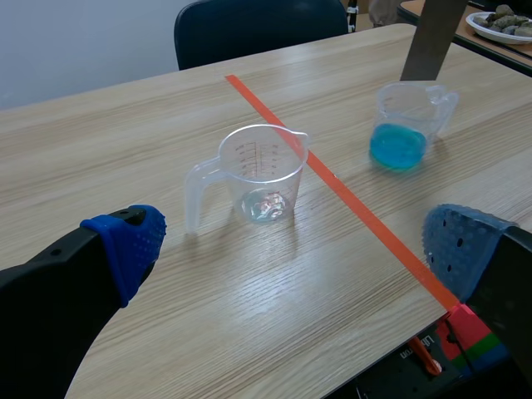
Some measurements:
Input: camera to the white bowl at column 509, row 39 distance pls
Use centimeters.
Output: 72.7 cm
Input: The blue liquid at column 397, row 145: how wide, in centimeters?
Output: 7.1 cm
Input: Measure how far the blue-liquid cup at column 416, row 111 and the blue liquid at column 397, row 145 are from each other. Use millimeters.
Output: 75 mm
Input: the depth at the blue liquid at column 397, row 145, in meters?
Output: 0.432 m
